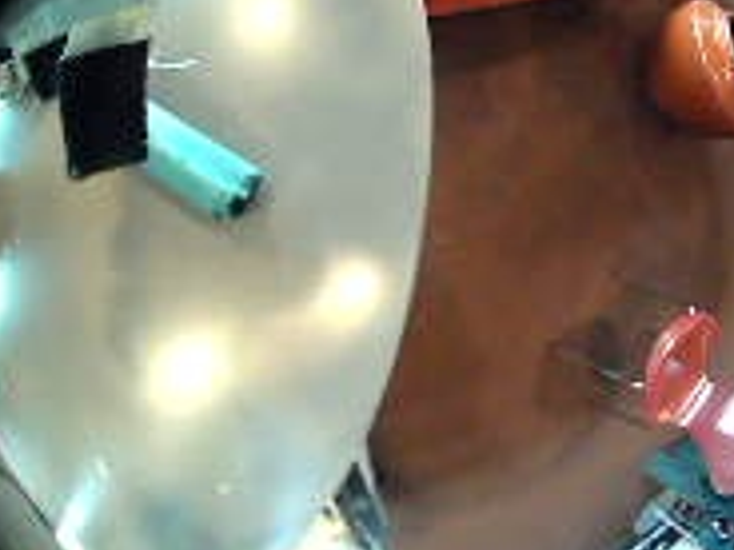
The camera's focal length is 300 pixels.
### I need to know if the spot at pixel x=512, y=484 is closer than 2 metres to the camera.
Yes.

### quick check: the spot at pixel x=428, y=360 or the spot at pixel x=209, y=360 closer to cam?
The spot at pixel x=209, y=360.

### The spot at pixel x=512, y=484 is how far from the spot at pixel x=556, y=193?
1.351 metres.

### Estimate the distance from the camera to the spot at pixel x=353, y=452.
0.202 metres.

### Estimate how far from the lens the spot at pixel x=556, y=193 is.
0.926 metres.

### What's the depth to the spot at pixel x=660, y=65?
0.659 metres.

### What's the distance to the spot at pixel x=460, y=324 from the camera position?
0.999 metres.

### What distance is there between the spot at pixel x=428, y=360 and the spot at pixel x=209, y=360?
0.918 metres.

